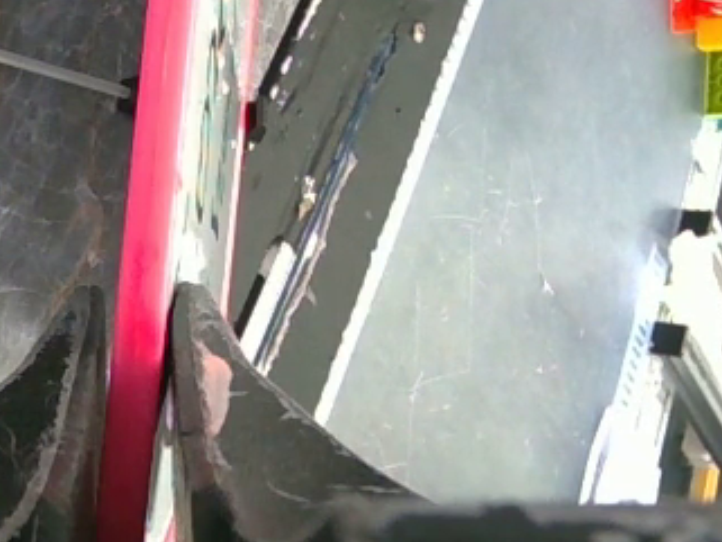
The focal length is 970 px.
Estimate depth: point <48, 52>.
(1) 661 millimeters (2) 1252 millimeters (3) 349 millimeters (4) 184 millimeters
(3)
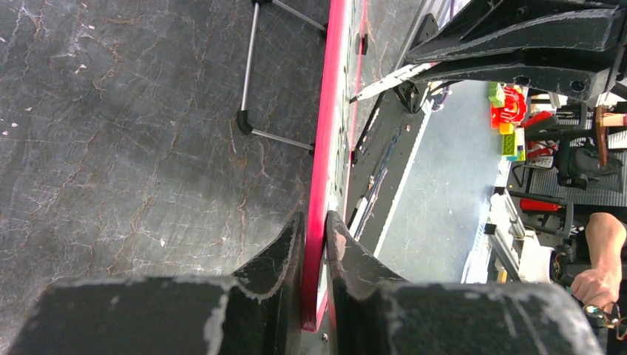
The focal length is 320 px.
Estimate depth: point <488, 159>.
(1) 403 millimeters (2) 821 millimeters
(2)
